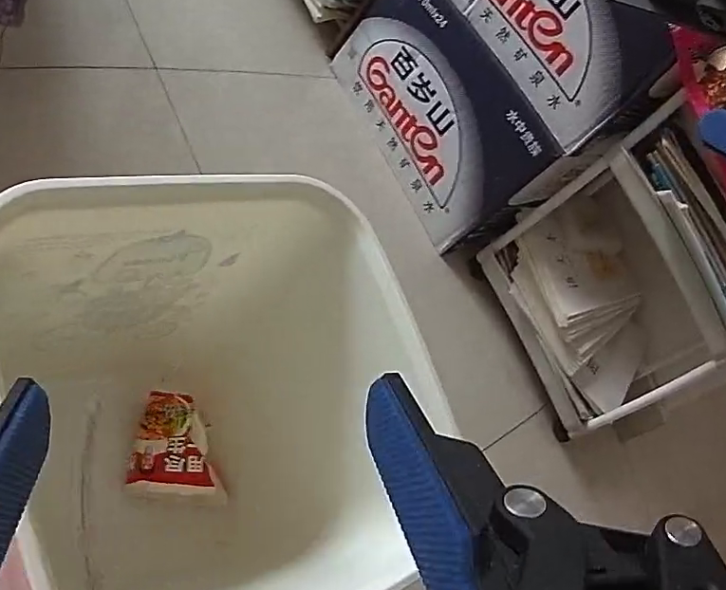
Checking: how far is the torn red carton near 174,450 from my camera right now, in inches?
16.9 inches
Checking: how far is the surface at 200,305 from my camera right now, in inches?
16.0 inches
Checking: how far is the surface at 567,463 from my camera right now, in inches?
32.0 inches
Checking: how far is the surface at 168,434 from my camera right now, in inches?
17.2 inches
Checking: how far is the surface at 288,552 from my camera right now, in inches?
15.4 inches
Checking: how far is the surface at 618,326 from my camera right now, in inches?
32.9 inches
